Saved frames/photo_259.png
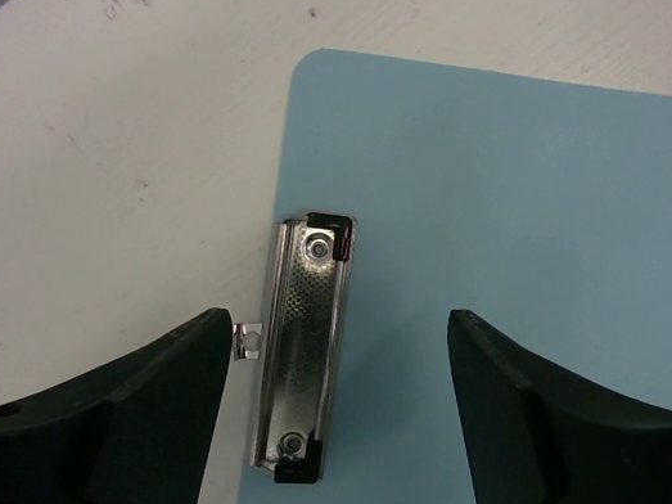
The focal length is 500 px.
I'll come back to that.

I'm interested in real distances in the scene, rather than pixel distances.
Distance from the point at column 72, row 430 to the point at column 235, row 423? Approx. 121 millimeters
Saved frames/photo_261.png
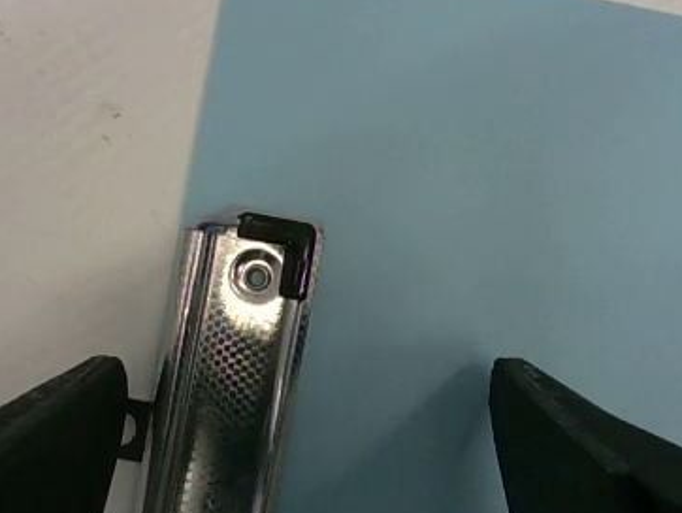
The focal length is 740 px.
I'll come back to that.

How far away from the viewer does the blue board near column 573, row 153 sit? Approx. 156 millimeters
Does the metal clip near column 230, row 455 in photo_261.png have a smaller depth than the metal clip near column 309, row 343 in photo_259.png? Yes
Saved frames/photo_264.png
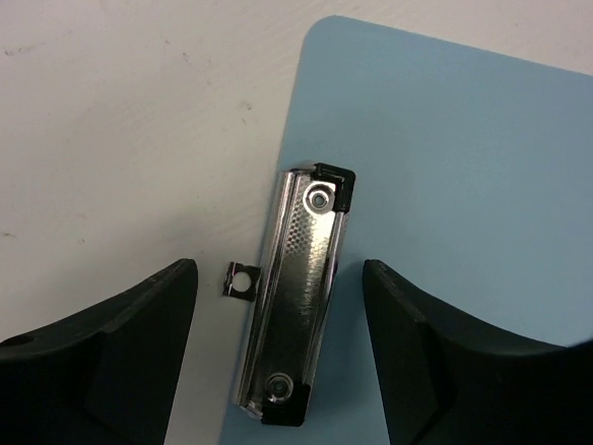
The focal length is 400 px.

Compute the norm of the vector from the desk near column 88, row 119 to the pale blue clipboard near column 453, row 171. Approx. 141 millimeters
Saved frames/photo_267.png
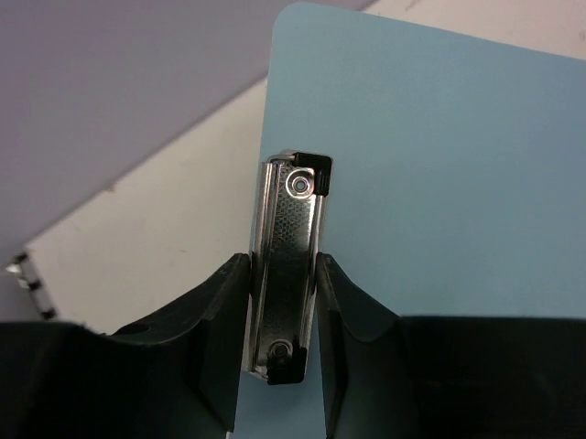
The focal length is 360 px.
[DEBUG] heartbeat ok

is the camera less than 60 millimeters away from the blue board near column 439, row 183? No
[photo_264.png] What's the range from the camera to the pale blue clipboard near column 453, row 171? Approx. 153 millimeters
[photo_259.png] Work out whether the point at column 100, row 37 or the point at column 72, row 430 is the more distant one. The point at column 100, row 37
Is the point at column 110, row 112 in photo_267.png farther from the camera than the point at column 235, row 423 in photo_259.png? Yes
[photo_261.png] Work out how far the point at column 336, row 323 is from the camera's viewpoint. Approx. 154 millimeters
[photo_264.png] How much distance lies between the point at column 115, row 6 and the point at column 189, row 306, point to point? Approx. 116 millimeters
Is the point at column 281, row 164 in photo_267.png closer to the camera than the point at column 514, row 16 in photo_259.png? Yes
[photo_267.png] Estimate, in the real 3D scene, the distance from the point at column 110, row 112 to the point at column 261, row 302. Approx. 175 millimeters
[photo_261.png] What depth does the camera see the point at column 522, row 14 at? Approx. 157 millimeters
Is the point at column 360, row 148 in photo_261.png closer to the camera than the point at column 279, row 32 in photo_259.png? Yes
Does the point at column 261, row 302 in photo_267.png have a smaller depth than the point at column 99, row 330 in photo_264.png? No
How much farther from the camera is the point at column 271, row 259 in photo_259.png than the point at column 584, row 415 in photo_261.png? 74 millimeters
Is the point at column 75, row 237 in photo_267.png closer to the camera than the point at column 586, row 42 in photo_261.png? No
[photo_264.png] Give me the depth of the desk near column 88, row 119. Approx. 149 millimeters
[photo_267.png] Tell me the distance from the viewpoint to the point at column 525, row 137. Approx. 163 millimeters
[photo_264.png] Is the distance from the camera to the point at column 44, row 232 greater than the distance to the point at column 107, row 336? Yes
